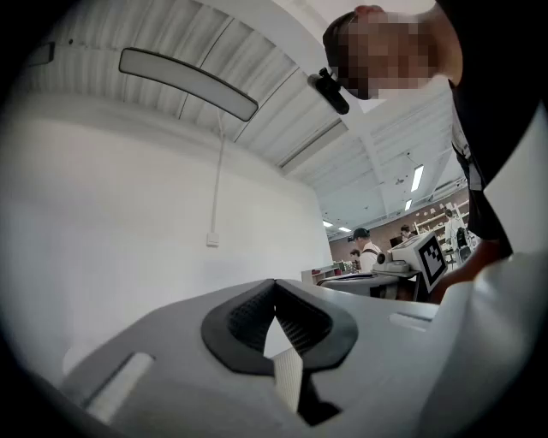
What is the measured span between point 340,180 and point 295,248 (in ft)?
6.45

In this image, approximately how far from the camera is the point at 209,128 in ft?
4.32

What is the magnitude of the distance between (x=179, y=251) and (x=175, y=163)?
75.7 centimetres

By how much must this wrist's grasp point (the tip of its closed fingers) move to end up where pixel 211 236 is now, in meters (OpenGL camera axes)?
(-0.470, -0.094, -0.786)

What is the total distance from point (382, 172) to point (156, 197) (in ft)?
11.83

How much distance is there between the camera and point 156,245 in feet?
2.13

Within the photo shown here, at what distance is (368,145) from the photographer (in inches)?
63.04

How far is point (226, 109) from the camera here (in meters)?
0.84

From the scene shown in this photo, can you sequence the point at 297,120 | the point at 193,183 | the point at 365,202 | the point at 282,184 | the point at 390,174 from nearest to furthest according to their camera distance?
1. the point at 193,183
2. the point at 297,120
3. the point at 282,184
4. the point at 390,174
5. the point at 365,202

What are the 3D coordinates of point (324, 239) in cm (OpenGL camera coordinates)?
(93.7, -41.0, -224.1)

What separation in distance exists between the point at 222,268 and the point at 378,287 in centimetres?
97.7

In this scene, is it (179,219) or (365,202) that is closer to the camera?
(179,219)

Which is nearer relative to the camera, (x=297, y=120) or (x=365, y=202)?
(x=297, y=120)

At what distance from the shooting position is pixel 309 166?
215.0 cm

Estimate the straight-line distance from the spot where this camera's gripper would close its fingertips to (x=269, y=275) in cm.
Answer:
115.1

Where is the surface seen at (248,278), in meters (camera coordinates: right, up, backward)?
(-0.205, -0.515, -1.002)

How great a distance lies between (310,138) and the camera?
1.65m

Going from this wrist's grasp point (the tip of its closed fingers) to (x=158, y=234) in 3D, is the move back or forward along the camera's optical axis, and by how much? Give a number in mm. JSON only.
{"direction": "forward", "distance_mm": 573}

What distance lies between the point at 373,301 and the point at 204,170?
136.4cm

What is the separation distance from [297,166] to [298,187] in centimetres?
46.8

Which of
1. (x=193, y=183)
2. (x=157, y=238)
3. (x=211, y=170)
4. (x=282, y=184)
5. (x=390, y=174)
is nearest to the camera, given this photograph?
(x=157, y=238)

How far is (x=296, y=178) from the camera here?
94.74 inches

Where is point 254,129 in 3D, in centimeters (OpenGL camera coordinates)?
(-23.8, 111.0, -145.2)

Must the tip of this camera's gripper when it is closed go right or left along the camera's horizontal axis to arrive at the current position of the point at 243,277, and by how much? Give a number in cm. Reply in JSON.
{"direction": "left", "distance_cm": 25.0}

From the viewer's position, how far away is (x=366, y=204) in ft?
12.57

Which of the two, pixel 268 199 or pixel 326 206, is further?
pixel 326 206

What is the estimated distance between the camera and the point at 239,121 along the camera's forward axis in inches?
51.33
